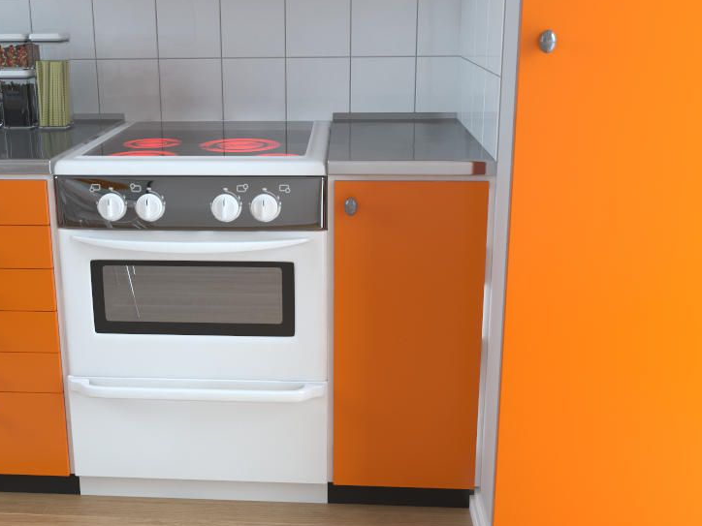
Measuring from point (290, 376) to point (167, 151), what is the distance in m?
0.60

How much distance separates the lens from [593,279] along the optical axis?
1666 mm

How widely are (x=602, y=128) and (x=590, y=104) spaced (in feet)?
0.16

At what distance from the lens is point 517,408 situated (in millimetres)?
1757

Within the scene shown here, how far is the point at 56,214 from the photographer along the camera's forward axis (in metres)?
1.91

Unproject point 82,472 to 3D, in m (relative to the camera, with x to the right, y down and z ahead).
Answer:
(-0.66, 0.52, 2.09)

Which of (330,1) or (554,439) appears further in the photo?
(330,1)

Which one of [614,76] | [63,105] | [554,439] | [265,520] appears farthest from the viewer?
[63,105]

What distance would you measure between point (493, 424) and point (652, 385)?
36 cm

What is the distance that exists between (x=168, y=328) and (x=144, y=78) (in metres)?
0.87

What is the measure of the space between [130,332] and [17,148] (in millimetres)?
523

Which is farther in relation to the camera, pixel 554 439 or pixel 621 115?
pixel 554 439

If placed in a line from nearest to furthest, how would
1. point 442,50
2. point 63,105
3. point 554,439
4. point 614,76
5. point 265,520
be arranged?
point 614,76, point 554,439, point 265,520, point 63,105, point 442,50

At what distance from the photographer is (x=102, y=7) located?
7.88 ft

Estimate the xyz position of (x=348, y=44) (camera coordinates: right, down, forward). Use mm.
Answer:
(-7, -627, 2441)

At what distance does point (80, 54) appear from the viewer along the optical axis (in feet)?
8.02

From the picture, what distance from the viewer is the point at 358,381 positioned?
79.5 inches

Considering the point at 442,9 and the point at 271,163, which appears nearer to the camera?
the point at 271,163

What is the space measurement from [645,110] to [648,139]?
0.17 feet

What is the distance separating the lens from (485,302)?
1975 mm

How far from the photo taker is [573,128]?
1584 millimetres

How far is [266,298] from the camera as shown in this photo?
1963 mm

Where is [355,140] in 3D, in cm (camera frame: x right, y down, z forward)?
(1, -30, 211)
